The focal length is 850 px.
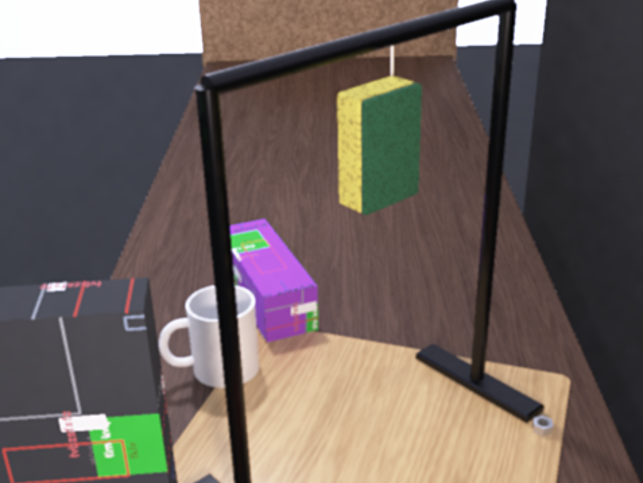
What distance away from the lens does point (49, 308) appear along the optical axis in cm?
61.7

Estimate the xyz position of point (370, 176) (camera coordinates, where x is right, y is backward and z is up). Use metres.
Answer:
(0.038, -0.675, 0.052)

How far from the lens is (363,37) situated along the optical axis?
655mm

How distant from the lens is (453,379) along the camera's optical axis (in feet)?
3.185

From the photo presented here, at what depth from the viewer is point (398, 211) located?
54.11 inches

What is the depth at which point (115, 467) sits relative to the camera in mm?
677

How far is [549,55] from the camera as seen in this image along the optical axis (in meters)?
2.073

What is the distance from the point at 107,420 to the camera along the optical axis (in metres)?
0.654

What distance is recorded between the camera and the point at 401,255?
4.081ft

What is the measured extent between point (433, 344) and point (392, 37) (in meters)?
0.454

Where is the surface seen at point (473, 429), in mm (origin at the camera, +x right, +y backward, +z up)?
(161, -900, -199)

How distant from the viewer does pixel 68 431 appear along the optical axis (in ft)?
2.151

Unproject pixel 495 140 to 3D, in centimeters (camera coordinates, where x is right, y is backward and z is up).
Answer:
(16.6, -82.1, 9.6)

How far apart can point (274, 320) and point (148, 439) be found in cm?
38.5
